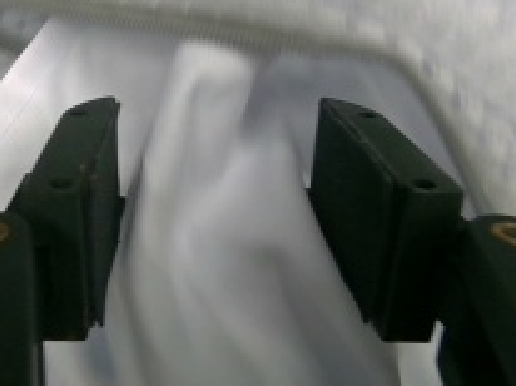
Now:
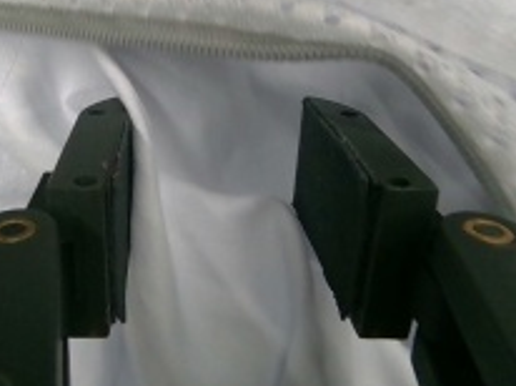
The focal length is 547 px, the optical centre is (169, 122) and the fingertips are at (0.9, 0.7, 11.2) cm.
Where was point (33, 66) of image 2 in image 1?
[76, 55]
